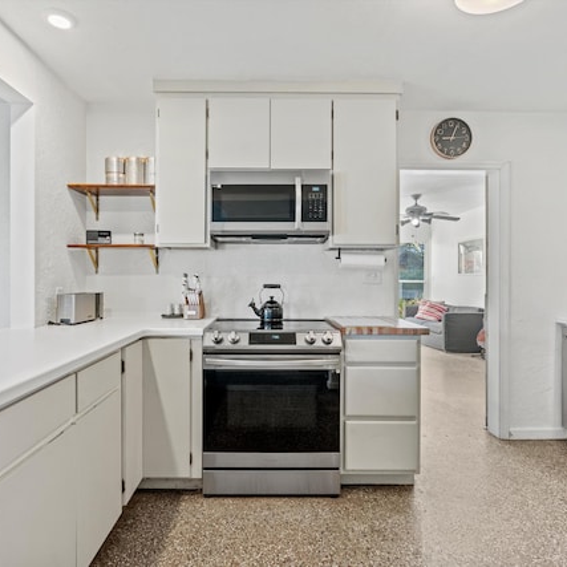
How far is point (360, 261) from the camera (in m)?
2.928
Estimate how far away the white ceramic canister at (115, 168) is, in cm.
283.8
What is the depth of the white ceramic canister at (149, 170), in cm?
285.0
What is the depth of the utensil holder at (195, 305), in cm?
288.3
